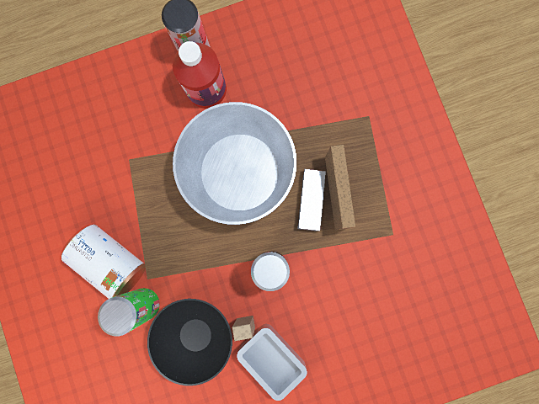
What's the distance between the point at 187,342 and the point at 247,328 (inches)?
5.3
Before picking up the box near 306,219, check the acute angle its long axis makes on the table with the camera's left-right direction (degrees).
84
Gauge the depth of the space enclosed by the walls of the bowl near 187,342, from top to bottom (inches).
2.0
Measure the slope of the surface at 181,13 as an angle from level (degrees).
0
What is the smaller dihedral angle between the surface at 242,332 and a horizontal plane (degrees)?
0
